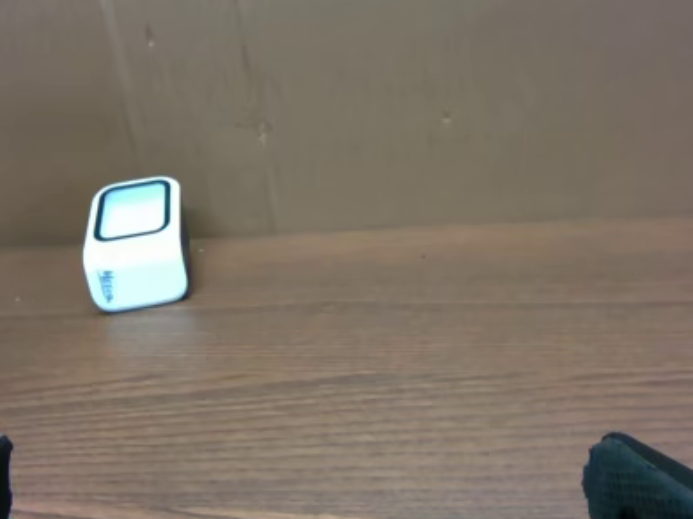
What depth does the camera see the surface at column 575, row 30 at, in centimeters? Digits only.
52.5
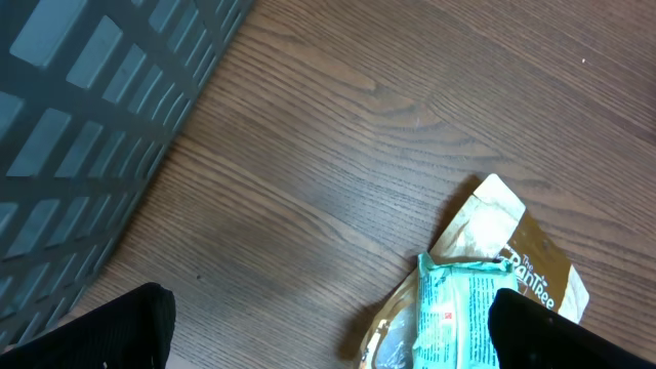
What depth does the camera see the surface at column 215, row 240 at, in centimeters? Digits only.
27.7
